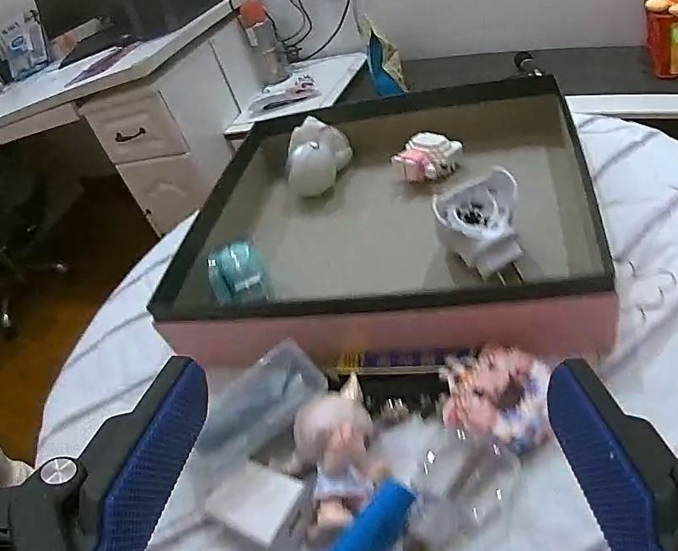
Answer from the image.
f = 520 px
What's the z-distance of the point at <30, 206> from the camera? The camera is 1.741 metres from the point at <30, 206>.
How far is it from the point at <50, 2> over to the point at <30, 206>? Somewhere around 0.765 metres.
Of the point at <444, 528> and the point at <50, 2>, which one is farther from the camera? I'd go with the point at <50, 2>.
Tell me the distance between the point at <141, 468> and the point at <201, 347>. Close to 0.256 metres.
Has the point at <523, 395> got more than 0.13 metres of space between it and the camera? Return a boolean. true
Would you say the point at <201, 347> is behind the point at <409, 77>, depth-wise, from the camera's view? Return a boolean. false
